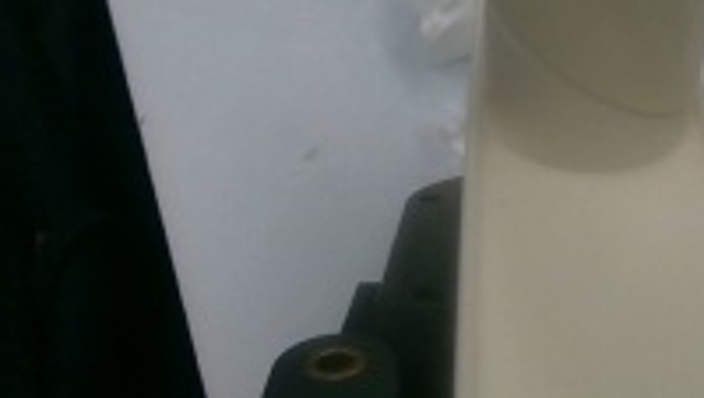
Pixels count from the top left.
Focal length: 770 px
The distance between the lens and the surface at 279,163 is 21.3 cm.
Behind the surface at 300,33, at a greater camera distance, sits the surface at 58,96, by 6.2 cm.
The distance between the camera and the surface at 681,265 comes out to 7.8 cm.
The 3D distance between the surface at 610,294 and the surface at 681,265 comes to 0.9 cm.
